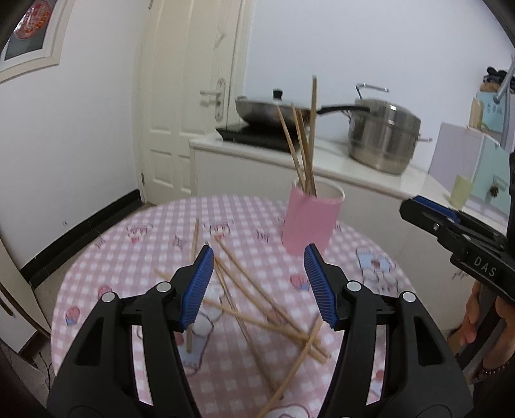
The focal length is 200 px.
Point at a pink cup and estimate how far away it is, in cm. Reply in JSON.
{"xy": [310, 218], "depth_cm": 27.1}
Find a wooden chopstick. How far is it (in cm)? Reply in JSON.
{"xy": [301, 357], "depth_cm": 15.8}
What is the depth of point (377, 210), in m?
0.497
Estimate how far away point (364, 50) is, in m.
0.654
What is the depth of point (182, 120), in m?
1.148
